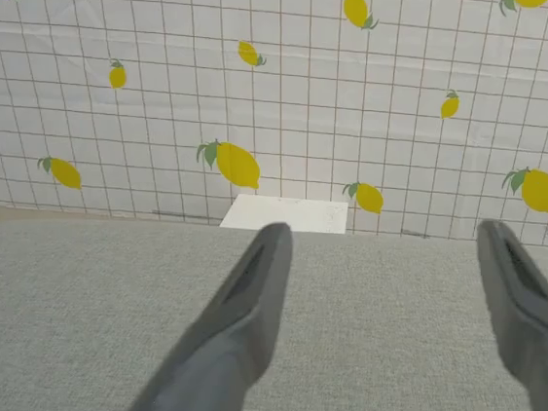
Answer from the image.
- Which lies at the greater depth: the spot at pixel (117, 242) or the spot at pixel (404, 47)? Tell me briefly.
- That's the spot at pixel (404, 47).
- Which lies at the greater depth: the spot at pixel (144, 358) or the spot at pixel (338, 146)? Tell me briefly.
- That's the spot at pixel (338, 146).
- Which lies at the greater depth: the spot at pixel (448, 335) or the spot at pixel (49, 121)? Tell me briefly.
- That's the spot at pixel (49, 121).
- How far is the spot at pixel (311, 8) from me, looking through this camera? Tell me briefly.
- I'd estimate 0.79m.
